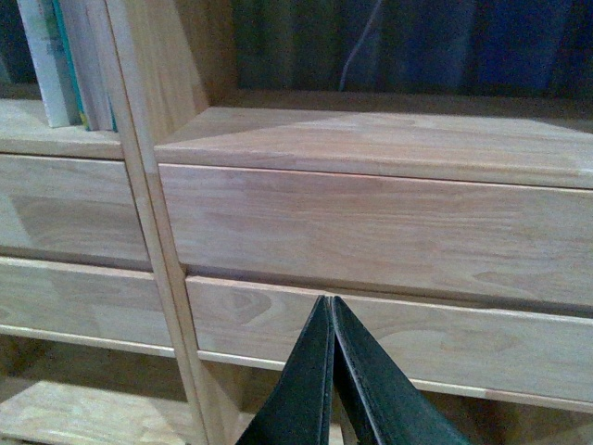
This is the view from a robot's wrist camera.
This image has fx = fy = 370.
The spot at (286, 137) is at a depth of 39.7 centimetres.
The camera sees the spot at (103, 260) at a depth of 48.5 centimetres.
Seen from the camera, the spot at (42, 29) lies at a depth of 38.1 centimetres.
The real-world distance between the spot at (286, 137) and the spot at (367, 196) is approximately 10.9 centimetres.
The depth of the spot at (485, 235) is 36.1 centimetres.
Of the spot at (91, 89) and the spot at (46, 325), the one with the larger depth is the spot at (46, 325).
